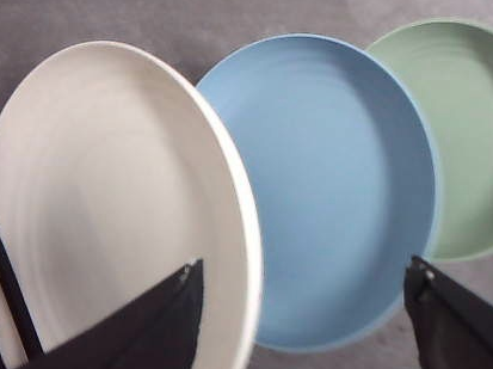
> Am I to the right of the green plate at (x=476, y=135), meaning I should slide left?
nope
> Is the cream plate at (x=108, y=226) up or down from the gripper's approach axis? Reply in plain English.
Shift down.
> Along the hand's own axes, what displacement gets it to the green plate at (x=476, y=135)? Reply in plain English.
Move the gripper 142 millimeters right, 62 millimeters down and 318 millimeters forward.
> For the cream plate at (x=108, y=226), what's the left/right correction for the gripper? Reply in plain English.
For the cream plate at (x=108, y=226): 108 millimeters left.
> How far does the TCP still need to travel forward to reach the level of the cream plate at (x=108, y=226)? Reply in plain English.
Roughly 152 millimeters.
